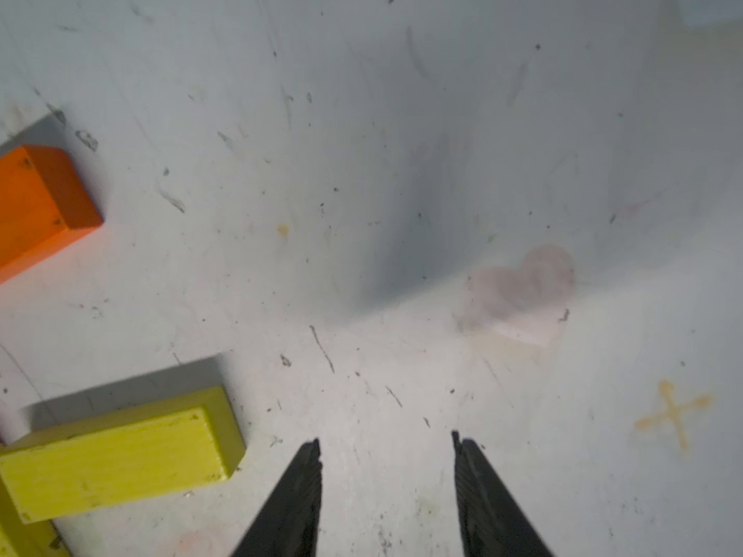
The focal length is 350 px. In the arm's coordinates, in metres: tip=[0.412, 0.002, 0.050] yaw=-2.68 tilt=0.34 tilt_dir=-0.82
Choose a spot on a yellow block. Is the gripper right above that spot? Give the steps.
Yellow block: at (161, 447)
Going straight down, the gripper lands at: (391, 387)
Gap right in the image ≈ -0.081 m
Gap up in the image ≈ -0.018 m
Image right, in the arm's axes = (cos(yaw), sin(yaw)) = (cos(-2.68), sin(-2.68)) = (-0.895, -0.445)
Image up, in the arm's axes = (-sin(yaw), cos(yaw)) = (0.445, -0.895)
Move = gap right · image right + gap up · image up = -0.081 · (-0.895, -0.445) + (-0.018) · (0.445, -0.895) = (0.064, 0.052) m
Goal = tip + move = (0.412, 0.002) + (0.064, 0.052) = (0.476, 0.054) m
Distance to move = √(0.064² + 0.052²) = 0.082 m
Lined up (within 0.02 m)? 0.082 ≥ 0.02, so no
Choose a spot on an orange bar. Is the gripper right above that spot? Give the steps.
Orange bar: at (18, 211)
Going straight down, the gripper lands at: (391, 387)
Gap right in the image ≈ -0.124 m
Gap up in the image ≈ 0.061 m
Image right, in the arm's axes = (cos(yaw), sin(yaw)) = (cos(-2.68), sin(-2.68)) = (-0.895, -0.445)
Image up, in the arm's axes = (-sin(yaw), cos(yaw)) = (0.445, -0.895)
Move = gap right · image right + gap up · image up = -0.124 · (-0.895, -0.445) + 0.061 · (0.445, -0.895) = (0.138, 0.001) m
Goal = tip + move = (0.412, 0.002) + (0.138, 0.001) = (0.550, 0.003) m
Distance to move = √(0.138² + 0.001²) = 0.138 m
Lined up (within 0.02 m)? 0.138 ≥ 0.02, so no
